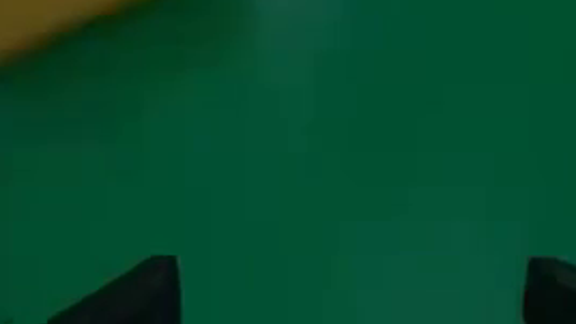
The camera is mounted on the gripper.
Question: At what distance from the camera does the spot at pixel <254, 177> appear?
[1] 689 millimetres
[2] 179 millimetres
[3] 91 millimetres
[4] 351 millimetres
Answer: [4]

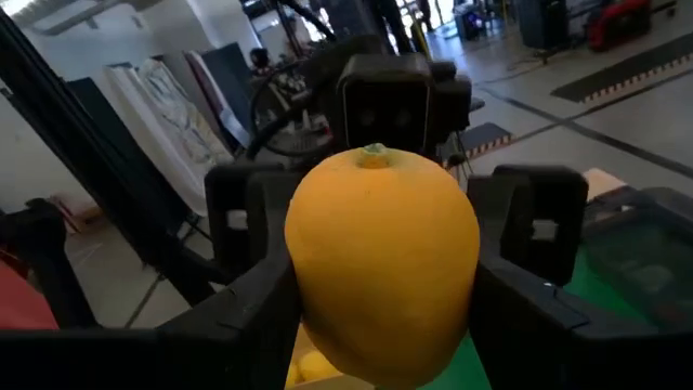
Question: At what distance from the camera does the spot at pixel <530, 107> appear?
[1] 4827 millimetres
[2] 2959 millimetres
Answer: [2]

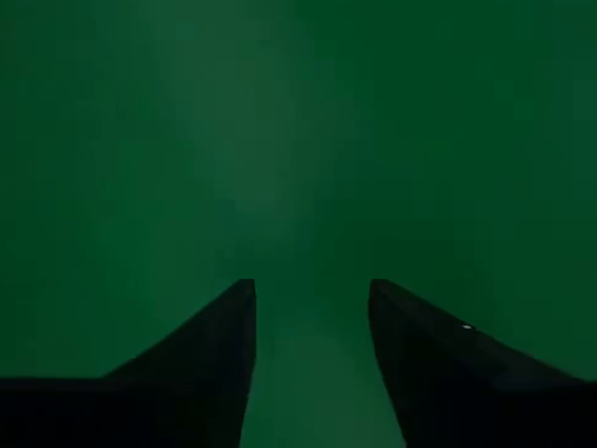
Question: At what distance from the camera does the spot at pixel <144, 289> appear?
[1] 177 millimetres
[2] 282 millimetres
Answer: [1]

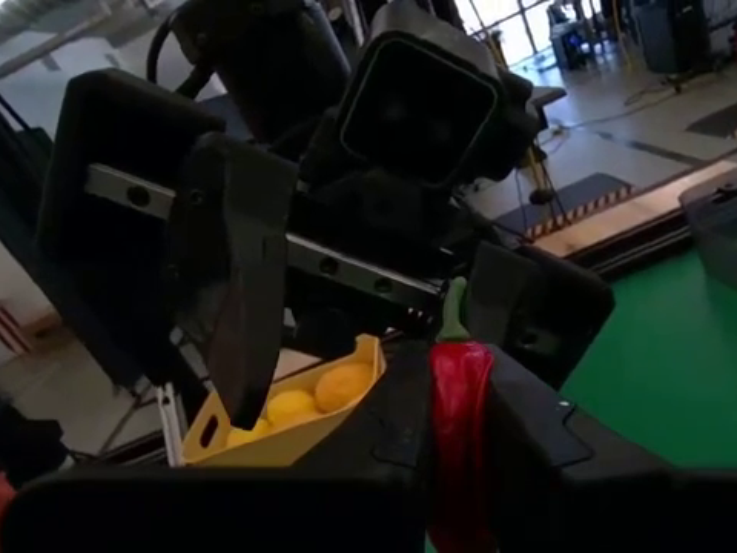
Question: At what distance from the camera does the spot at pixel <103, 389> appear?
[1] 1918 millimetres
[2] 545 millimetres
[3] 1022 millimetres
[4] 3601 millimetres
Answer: [4]

